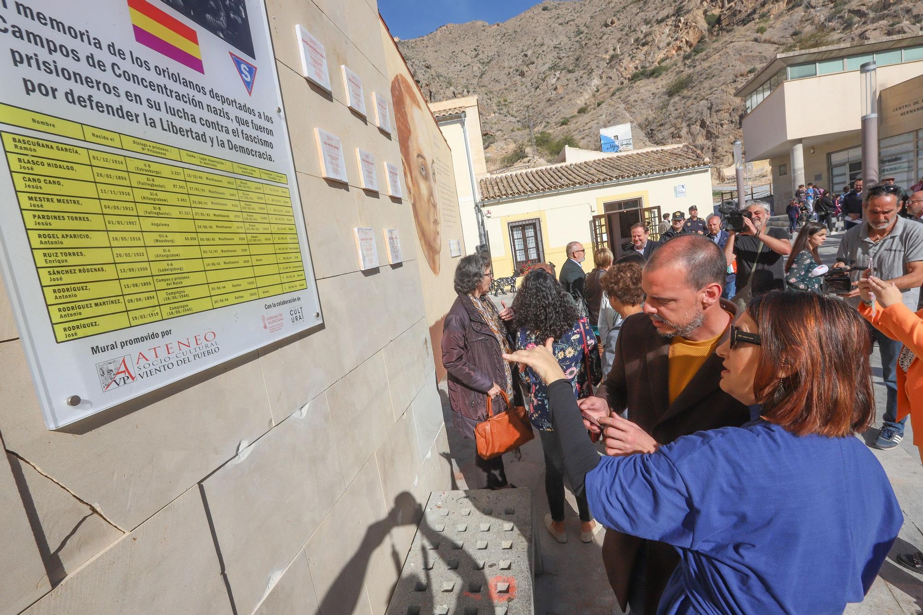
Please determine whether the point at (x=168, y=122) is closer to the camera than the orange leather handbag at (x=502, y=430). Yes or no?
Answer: yes
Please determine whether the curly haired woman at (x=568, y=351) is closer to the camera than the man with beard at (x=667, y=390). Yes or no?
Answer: no
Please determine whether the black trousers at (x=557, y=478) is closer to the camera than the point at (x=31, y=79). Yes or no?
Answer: no
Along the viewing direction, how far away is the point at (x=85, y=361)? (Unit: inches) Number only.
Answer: 46.4
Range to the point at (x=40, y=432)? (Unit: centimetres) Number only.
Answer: 112.6
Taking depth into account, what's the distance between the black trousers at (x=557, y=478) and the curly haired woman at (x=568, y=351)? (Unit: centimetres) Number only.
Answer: 69.2
